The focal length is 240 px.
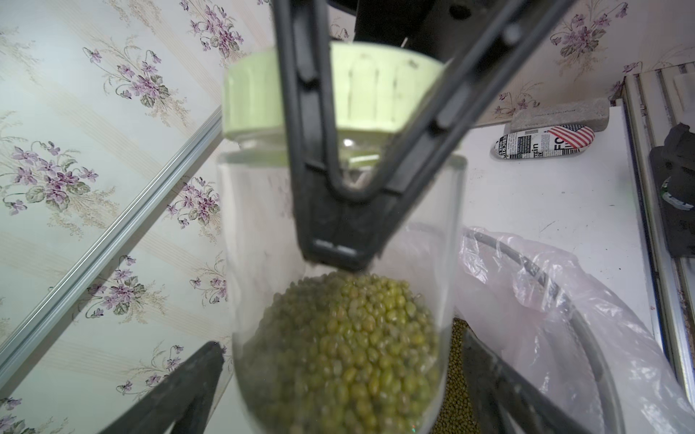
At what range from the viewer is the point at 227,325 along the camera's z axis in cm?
63.2

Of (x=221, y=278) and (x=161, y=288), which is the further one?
(x=221, y=278)

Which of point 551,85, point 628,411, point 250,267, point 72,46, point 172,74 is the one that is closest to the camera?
point 250,267

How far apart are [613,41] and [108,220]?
3.484ft

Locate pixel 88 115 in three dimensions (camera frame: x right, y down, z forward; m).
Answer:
(-0.458, -0.166, 0.437)

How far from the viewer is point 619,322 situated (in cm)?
14.4

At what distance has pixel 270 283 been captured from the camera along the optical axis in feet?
0.243

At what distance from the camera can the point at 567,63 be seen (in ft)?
1.851

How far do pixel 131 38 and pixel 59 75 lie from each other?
140mm

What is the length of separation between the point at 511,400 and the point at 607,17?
76.1 centimetres

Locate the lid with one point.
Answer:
(248,101)

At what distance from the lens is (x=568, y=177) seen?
1.569ft

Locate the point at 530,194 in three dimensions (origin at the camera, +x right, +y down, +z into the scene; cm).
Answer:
(38.0, -3.7, 49.4)

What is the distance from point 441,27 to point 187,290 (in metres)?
0.657

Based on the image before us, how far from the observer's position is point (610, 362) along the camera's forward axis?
13.9 centimetres

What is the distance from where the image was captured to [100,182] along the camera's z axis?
0.450 metres

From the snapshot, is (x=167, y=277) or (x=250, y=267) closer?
(x=250, y=267)

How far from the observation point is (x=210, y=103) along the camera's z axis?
0.590 meters
